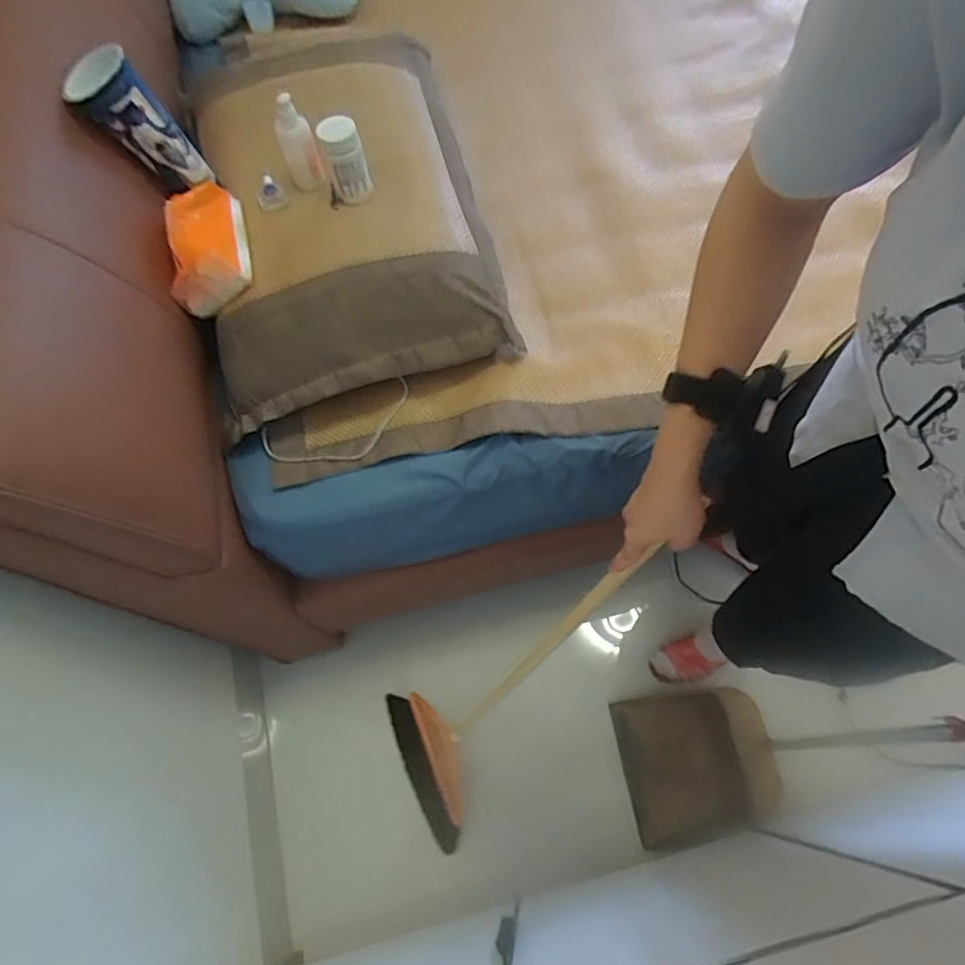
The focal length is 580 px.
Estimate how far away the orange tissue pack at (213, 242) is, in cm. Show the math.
Opposite edges: (201, 184), (216, 315)
Real size ≈ 17.1 cm
Size in the image = √((216 − 201)² + (315 − 184)²) = 132 px
Distance from the camera = focal length × real size / size in the image = 580 × 17.1 / 132 = 75.1 cm
